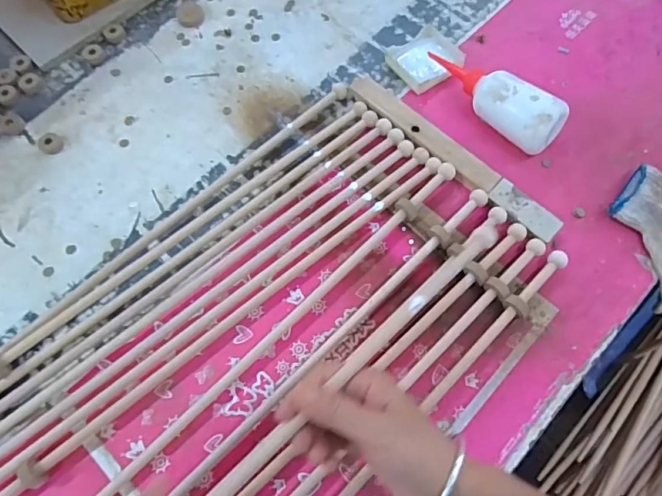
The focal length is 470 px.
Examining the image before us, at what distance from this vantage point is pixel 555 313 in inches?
17.58

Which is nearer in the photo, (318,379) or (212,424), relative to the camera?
(318,379)

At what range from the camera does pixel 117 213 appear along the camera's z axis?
54.0 centimetres

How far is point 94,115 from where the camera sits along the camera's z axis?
1.962 feet

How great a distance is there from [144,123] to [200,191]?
0.121 metres

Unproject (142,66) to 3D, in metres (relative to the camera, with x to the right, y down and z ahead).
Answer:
(-0.234, -0.228, 0.621)

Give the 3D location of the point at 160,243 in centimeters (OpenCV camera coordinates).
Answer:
(-17.9, -0.4, 51.8)

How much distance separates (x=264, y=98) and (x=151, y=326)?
0.985ft

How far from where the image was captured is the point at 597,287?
45.5cm

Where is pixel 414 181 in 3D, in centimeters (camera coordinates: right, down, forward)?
(9.5, -7.3, 51.5)

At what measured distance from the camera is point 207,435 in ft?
1.431

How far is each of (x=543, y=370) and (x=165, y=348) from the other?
0.367m

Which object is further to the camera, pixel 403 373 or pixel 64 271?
pixel 64 271

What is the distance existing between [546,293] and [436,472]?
24.6cm

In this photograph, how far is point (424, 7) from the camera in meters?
0.624

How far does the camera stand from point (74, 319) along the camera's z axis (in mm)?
493

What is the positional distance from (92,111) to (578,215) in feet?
1.908

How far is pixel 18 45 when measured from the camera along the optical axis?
0.640 m

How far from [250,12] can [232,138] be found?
198 mm

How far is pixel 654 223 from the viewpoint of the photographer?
0.463 meters

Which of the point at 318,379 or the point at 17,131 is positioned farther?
the point at 17,131

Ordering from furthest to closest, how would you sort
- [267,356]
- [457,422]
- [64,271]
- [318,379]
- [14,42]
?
[14,42] > [64,271] > [267,356] > [457,422] > [318,379]

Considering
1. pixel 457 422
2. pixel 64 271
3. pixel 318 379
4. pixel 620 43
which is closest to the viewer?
pixel 318 379
